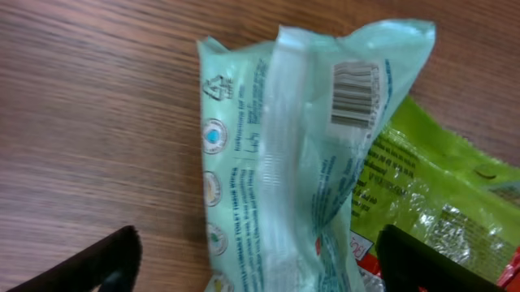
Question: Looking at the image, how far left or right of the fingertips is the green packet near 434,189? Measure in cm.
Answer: 8.6cm to the right, roughly.

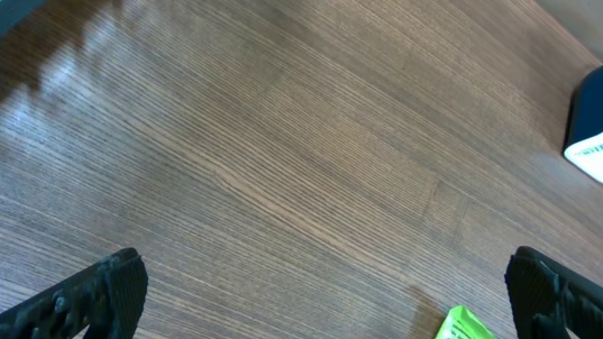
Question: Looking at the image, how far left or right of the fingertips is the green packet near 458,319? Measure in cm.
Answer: 9.8cm to the right, roughly.

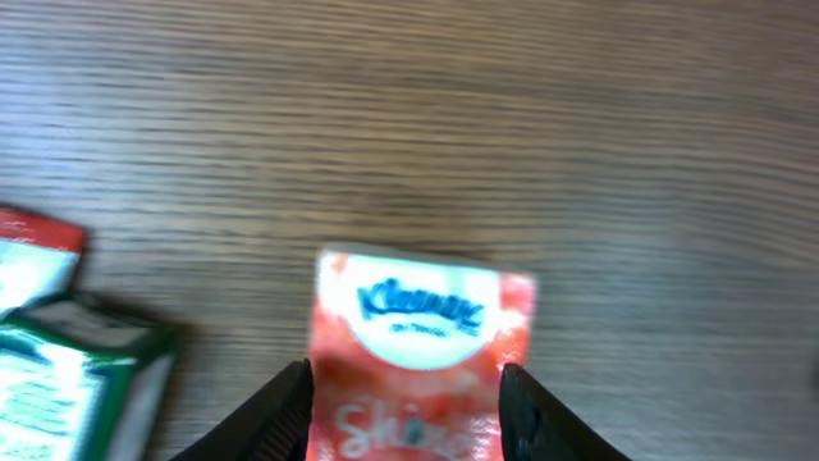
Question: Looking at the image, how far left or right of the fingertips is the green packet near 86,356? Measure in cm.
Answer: 7.1cm to the left, roughly.

